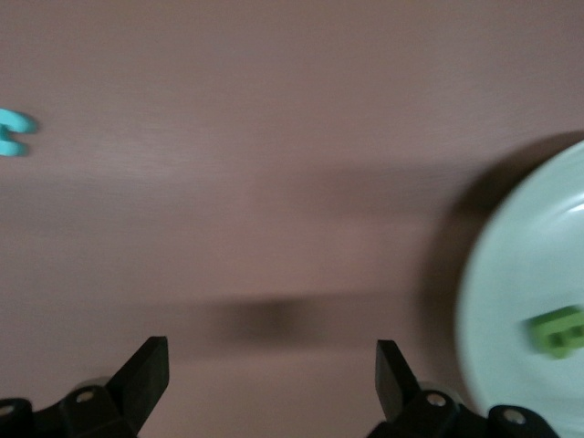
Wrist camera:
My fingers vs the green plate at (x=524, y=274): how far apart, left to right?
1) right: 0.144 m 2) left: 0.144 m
1
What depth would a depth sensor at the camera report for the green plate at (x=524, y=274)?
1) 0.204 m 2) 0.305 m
1
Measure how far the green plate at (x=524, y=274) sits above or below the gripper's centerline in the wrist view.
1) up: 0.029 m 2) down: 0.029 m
1
